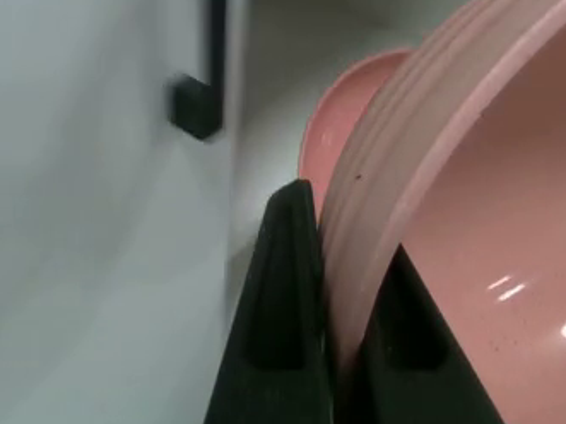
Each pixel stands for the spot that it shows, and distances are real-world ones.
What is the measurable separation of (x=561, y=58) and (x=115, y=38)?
13.1cm

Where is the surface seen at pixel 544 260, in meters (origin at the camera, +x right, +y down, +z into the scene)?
(0.077, 0.014, 0.162)

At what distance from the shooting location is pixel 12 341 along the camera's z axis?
228 millimetres

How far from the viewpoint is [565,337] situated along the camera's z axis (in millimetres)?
167

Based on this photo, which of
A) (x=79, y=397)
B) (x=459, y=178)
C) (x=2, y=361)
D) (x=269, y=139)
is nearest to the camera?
(x=459, y=178)

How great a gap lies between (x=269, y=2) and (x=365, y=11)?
10.9cm

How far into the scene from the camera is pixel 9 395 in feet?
0.815

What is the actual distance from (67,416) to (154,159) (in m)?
0.163

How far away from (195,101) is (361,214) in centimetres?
13.5

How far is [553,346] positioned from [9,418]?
23.5 centimetres

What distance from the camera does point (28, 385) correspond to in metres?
0.254

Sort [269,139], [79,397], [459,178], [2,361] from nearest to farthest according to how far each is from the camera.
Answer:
[459,178]
[2,361]
[79,397]
[269,139]

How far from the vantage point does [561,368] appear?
0.166 metres

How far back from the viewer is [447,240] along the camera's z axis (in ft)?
0.494

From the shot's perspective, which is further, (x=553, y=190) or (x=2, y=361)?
(x=2, y=361)

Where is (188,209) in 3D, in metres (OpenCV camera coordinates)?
(-0.046, -0.001, 0.279)

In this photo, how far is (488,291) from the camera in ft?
0.528

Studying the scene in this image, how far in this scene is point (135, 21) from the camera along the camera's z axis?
0.605 feet

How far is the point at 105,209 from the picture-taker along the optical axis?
0.228 metres

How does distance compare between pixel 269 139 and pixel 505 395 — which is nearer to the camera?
pixel 505 395

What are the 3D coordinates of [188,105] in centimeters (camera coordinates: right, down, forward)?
(-3.5, -4.0, 21.2)

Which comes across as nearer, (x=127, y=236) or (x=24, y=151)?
(x=24, y=151)

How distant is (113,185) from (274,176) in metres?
0.247
